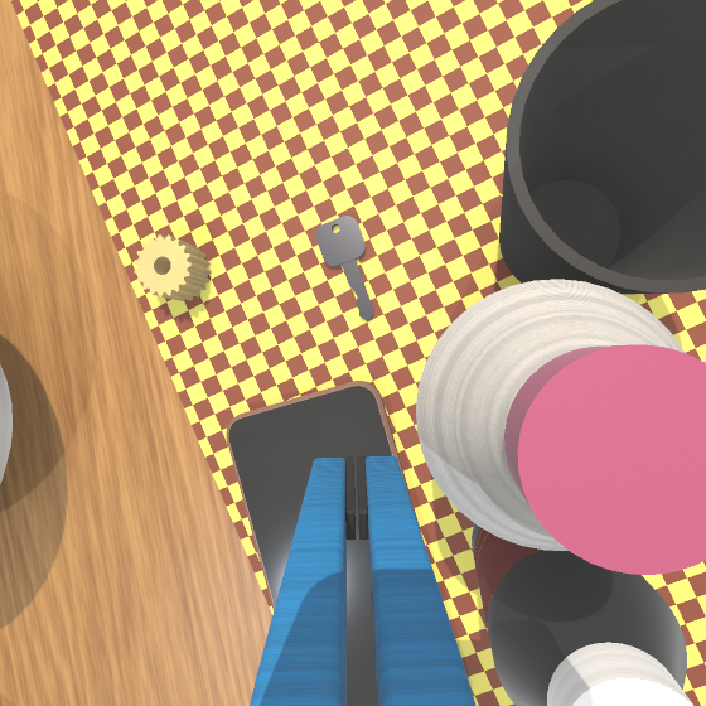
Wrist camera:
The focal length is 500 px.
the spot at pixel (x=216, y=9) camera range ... 23.8cm
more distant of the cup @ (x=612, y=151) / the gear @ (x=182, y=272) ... the gear
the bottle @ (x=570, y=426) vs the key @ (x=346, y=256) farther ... the key
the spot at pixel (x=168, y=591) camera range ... 24.6cm
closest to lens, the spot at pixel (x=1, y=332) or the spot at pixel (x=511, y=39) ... the spot at pixel (x=511, y=39)
